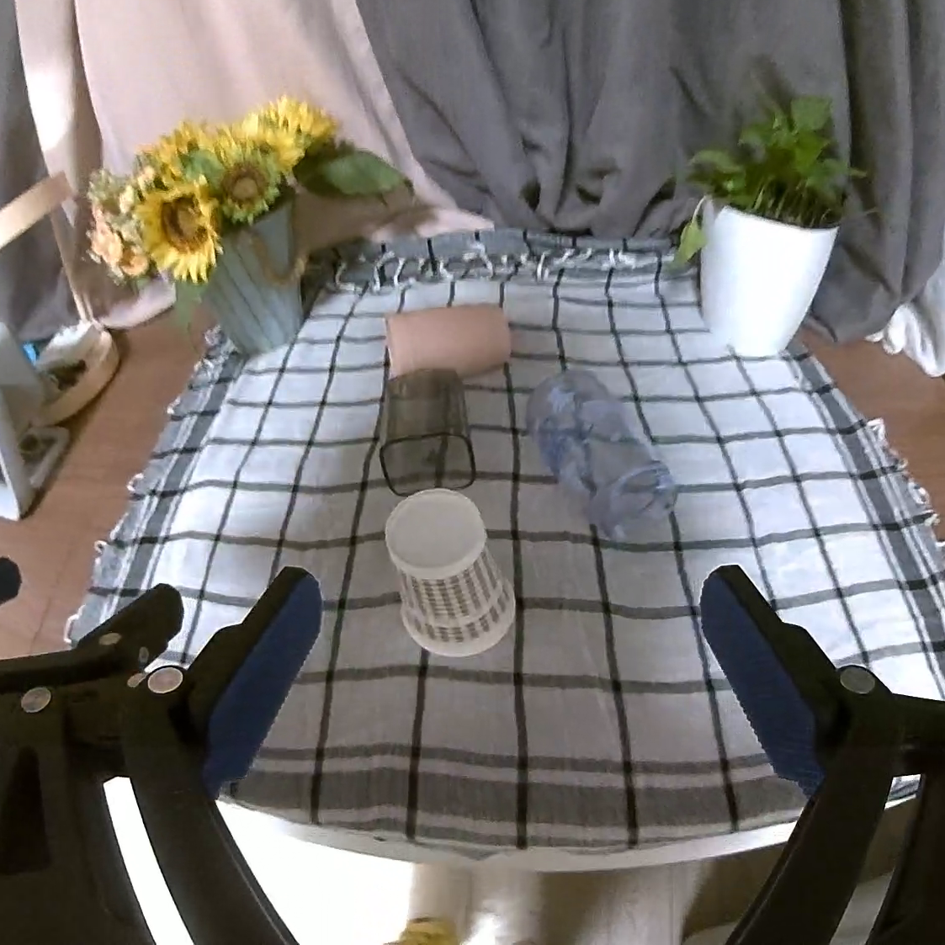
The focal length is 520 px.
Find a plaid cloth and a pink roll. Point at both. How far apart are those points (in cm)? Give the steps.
Plaid cloth: at (602, 729), depth ~ 25.7 cm
Pink roll: at (448, 339), depth ~ 44.4 cm
Offset across the image ~ 27.1 cm
Depth offset = 44.4 - 25.7 = 18.7 cm
Distance = sqrt(offset across the image**2 + depth offset**2) = sqrt(27.1**2 + 18.7**2) = 32.9 cm
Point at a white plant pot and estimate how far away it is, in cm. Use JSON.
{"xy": [761, 270], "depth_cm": 42.1}
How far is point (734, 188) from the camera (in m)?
0.395
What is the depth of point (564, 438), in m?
0.349
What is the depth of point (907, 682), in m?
0.242
